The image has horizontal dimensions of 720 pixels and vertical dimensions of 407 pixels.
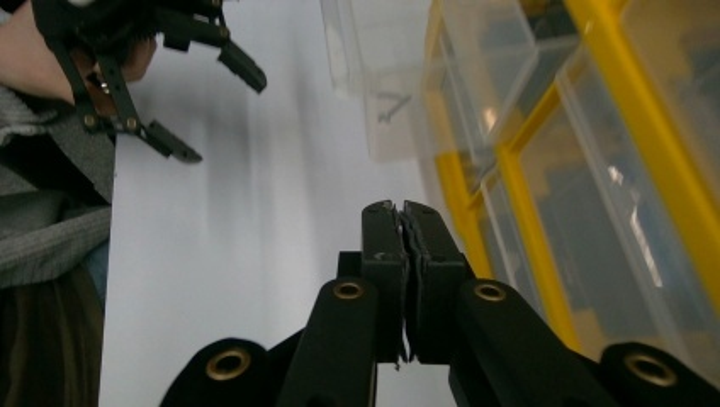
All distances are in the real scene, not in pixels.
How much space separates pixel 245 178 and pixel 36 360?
0.839 feet

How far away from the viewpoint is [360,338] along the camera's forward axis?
0.059 m

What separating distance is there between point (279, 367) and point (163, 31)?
271 millimetres

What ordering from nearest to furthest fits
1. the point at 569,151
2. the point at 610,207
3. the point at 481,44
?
1. the point at 610,207
2. the point at 569,151
3. the point at 481,44

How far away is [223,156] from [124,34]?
14.3cm

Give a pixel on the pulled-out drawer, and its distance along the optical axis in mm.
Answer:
(382, 94), 162 mm

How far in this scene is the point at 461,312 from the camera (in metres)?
0.070

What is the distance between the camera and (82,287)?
0.393m

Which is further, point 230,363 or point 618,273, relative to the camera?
point 618,273

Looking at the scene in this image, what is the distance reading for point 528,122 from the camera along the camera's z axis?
0.594ft

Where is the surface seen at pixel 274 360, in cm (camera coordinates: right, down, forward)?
(-1.4, 2.6, 6.2)

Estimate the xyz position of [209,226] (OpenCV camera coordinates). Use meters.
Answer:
(-0.137, 0.021, 0.338)

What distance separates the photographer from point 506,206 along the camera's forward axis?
0.216 m

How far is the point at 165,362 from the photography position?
0.965 feet

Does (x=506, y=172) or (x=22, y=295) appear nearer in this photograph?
(x=506, y=172)

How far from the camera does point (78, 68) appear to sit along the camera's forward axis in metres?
0.228

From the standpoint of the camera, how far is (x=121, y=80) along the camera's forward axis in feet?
0.769

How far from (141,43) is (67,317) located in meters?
0.296
